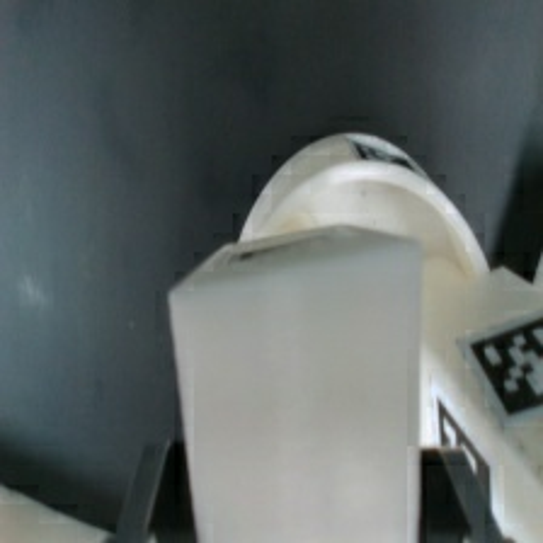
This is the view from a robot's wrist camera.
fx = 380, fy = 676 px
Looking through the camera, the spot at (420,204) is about six inches away.
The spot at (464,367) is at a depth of four inches.
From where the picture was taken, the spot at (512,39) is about five inches away.
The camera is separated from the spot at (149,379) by seven inches.
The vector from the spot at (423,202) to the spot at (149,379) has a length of five inches.
